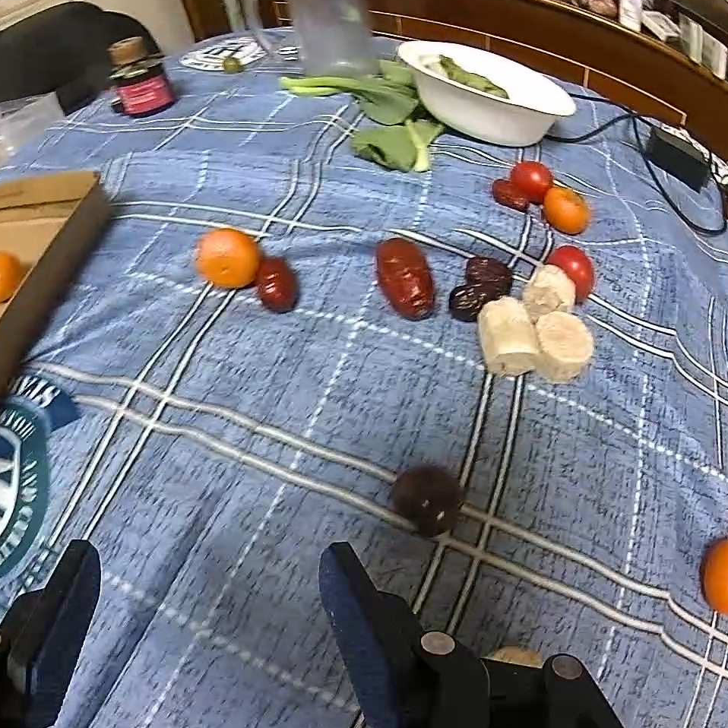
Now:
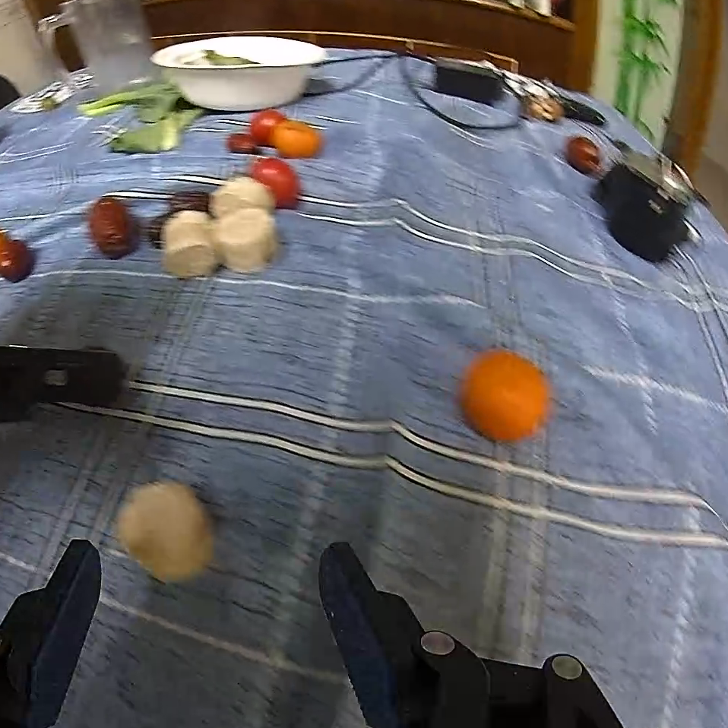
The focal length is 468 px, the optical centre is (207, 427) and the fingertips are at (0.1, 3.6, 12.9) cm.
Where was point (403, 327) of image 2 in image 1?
[674, 487]
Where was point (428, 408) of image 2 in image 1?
[683, 575]
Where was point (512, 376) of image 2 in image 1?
out of view
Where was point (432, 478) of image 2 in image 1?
[676, 641]
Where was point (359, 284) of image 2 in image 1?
[646, 427]
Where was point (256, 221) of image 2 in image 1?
[578, 336]
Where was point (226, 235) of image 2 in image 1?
[553, 345]
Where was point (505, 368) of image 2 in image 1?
out of view
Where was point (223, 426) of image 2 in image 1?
[544, 574]
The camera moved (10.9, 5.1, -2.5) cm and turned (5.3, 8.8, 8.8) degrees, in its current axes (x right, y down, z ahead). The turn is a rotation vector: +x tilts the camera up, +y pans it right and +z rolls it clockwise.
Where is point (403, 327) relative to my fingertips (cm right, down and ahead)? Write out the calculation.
Match in image 1: (674, 487)
Lens distortion: too large to triangulate
Estimated depth ~ 18.3 cm
Right of the camera ~ 8.4 cm
Down from the camera ~ -4.2 cm
Offset = (right, down, depth) - fingertips = (8.4, -4.2, 18.3) - (0.1, 3.6, 12.9) = (8.3, -7.8, 5.4) cm
Would the fingertips close on that exact spot? no
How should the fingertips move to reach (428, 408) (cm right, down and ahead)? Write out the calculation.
Match in image 1: (683, 575)
Lens distortion: too large to triangulate
Estimated depth ~ 16.1 cm
Right of the camera ~ 8.3 cm
Down from the camera ~ -0.7 cm
Offset = (right, down, depth) - fingertips = (8.3, -0.7, 16.1) - (0.1, 3.6, 12.9) = (8.2, -4.3, 3.2) cm
Would the fingertips close on that exact spot? no
